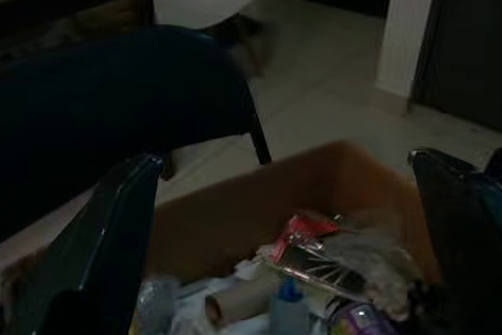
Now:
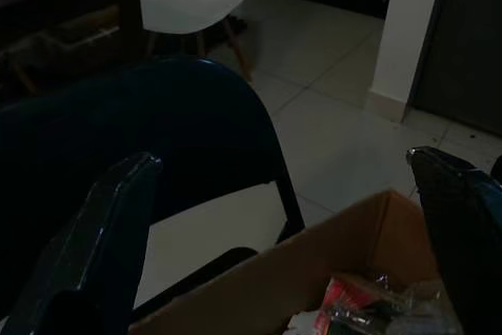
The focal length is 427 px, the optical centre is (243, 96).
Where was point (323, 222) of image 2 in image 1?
[284, 159]
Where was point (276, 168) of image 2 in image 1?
[250, 122]
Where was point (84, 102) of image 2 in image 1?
[91, 58]
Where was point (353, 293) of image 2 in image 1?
[309, 224]
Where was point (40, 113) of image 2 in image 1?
[56, 63]
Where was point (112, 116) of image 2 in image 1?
[112, 70]
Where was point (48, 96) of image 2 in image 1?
[63, 52]
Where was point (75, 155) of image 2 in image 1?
[82, 98]
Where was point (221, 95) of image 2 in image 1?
[203, 58]
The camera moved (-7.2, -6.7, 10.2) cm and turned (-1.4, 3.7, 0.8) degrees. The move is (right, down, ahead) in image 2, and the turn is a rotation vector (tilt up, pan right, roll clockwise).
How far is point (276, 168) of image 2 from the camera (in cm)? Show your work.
Same point in image 1: (250, 122)
Lens distortion: small
With the camera's turn undone = (250, 122) rotated by (1.4, -3.7, -0.8) degrees = (223, 112)
Disparity in y = 112 - 168 = -56 px
Pixels from centre = 112 - 96 = 16 px
Depth = (focal length * move down - pixels from centre * move ahead) / disparity = (427 * (-6.7) - 16 * 10.2) / (-56) = (-2860.9 - 163.2) / (-56) = -3024.1 / (-56) = 54.0 cm
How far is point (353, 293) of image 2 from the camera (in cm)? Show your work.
Same point in image 1: (309, 224)
Lens distortion: small
With the camera's turn undone = (309, 224) rotated by (1.4, -3.7, -0.8) degrees = (282, 211)
Disparity in y = 211 - 293 = -82 px
Pixels from centre = 211 - 96 = 115 px
Depth = (focal length * move down - pixels from centre * move ahead) / disparity = (427 * (-6.7) - 115 * 10.2) / (-82) = (-2860.9 - 1173) / (-82) = -4033.9 / (-82) = 49.2 cm
